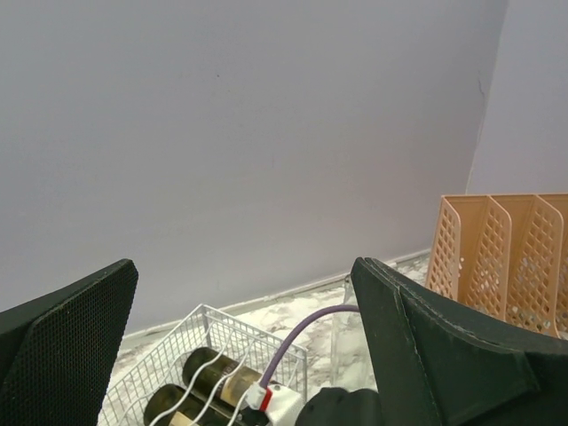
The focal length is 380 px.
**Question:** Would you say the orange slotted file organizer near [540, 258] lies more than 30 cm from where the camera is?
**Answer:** Yes.

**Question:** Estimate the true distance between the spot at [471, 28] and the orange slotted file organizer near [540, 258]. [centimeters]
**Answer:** 47.7

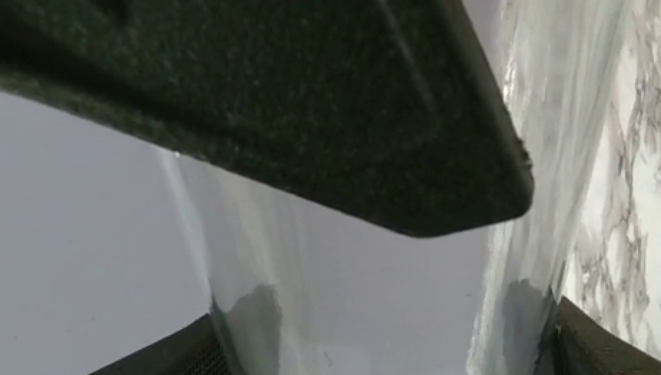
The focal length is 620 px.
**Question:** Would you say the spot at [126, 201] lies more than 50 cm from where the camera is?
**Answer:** Yes.

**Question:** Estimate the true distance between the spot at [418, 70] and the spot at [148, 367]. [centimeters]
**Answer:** 6.9

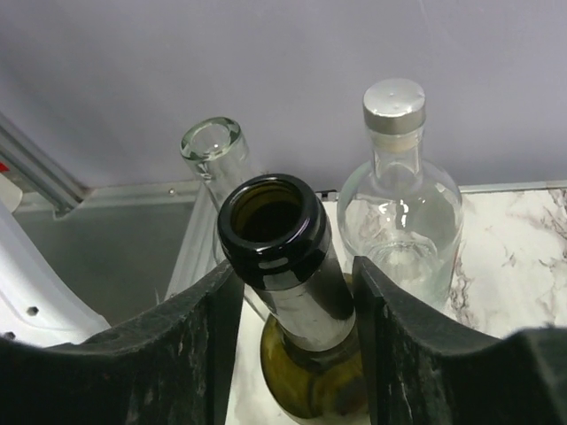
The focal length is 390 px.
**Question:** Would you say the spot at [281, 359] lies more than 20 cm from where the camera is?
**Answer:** No.

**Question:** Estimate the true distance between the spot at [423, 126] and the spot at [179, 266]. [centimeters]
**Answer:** 34.8

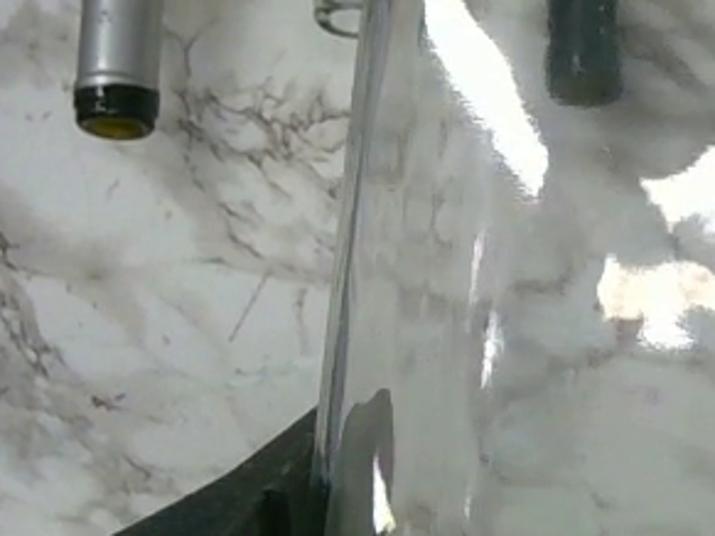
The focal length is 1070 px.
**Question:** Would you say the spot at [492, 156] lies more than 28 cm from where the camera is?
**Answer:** No.

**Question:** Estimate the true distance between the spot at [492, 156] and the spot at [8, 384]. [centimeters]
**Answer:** 38.4

